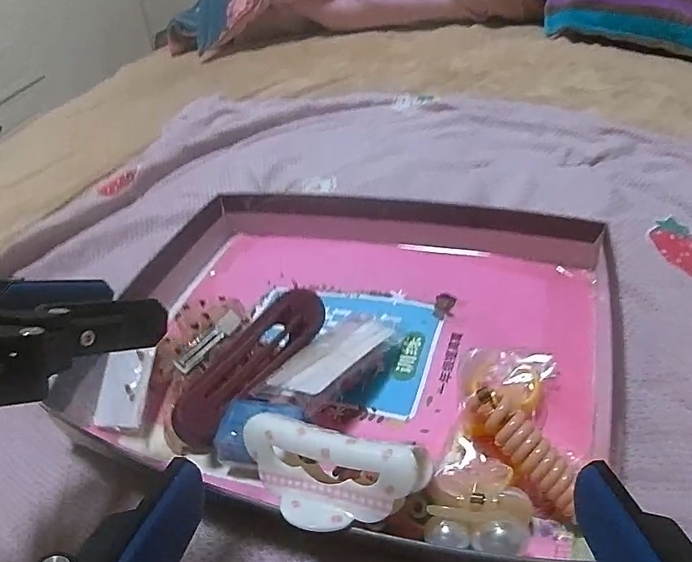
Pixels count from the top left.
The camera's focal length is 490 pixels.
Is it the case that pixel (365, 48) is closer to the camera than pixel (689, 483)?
Nope.
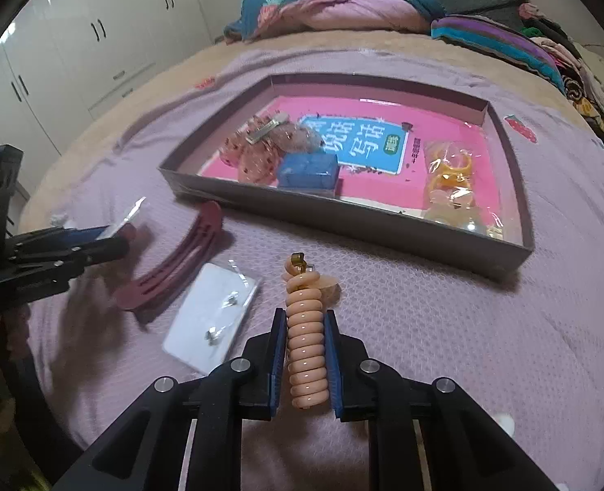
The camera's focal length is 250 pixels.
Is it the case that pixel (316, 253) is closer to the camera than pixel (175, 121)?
Yep.
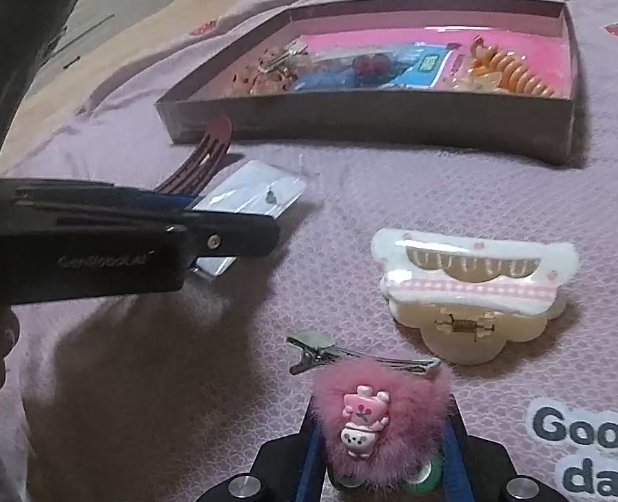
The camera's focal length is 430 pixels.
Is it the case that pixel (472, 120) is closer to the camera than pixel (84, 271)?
Nope.
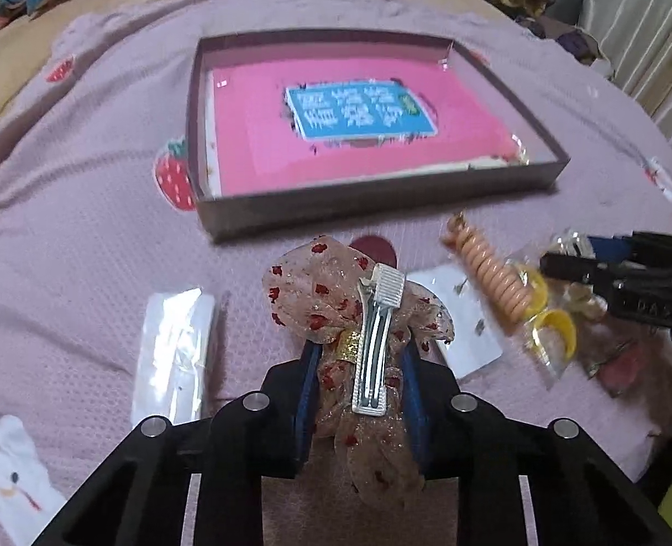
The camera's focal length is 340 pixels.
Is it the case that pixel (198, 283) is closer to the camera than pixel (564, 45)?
Yep.
